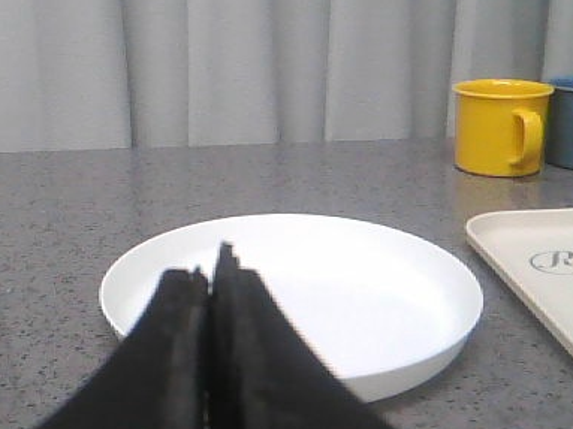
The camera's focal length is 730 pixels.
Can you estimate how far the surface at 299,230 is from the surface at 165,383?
14.9 inches
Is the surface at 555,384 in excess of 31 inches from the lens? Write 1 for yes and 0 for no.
0
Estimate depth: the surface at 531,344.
14.2 inches
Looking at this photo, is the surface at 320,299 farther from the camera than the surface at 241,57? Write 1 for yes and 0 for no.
0
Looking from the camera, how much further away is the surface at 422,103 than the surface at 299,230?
11.2 inches
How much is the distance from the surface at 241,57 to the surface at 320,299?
14.1 inches
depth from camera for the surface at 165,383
3.3 inches
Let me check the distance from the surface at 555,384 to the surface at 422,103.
18.0 inches
